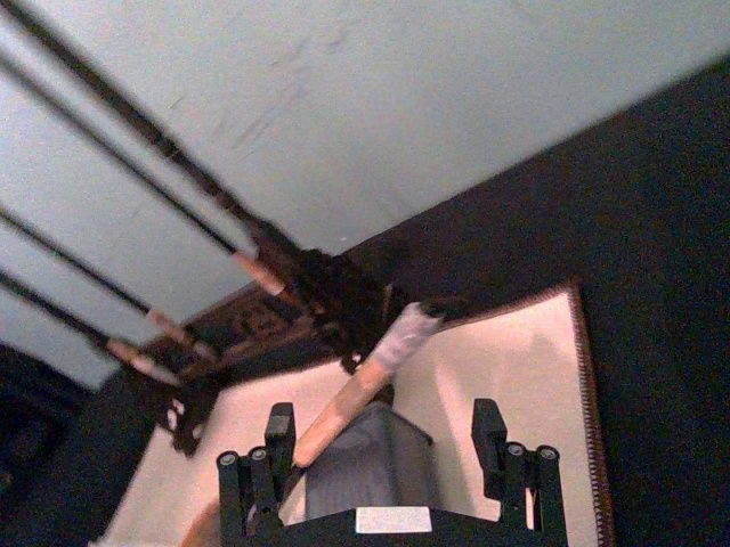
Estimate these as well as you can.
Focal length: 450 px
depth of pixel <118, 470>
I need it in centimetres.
55.8 cm.

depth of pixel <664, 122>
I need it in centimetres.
28.8 cm.

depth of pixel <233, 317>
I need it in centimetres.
34.3 cm.

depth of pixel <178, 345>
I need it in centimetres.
39.1 cm.

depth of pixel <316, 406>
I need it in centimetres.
35.7 cm.

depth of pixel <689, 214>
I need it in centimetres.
23.7 cm.

